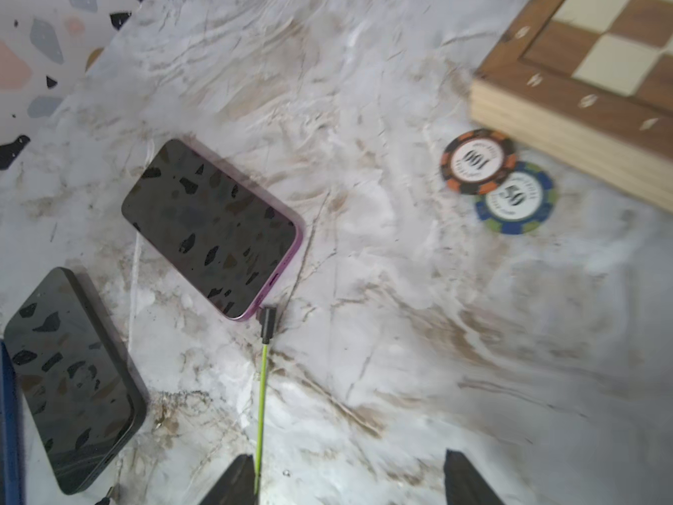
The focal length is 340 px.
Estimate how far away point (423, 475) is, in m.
0.160
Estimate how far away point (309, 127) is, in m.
0.238
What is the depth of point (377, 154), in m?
0.215
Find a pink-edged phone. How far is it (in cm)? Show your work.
Position in the image: (228, 237)
Edges: (178, 270), (240, 184)
Span in the image = √((240 - 178)² + (270 - 184)²) = 106 px
Physical span ≈ 6.9 cm
Distance = focal length × physical span / span in the image = 340 × 6.9 / 106 = 22.1 cm
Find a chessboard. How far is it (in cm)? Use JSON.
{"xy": [671, 85], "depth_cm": 14.5}
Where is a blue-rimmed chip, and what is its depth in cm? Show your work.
Position in the image: (514, 208)
Edges: (489, 226), (549, 176)
Span in the image = √((549 - 489)² + (226 - 176)²) = 78 px
Physical span ≈ 3.9 cm
Distance = focal length × physical span / span in the image = 340 × 3.9 / 78 = 17.0 cm
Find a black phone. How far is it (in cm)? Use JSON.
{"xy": [85, 399], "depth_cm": 22.2}
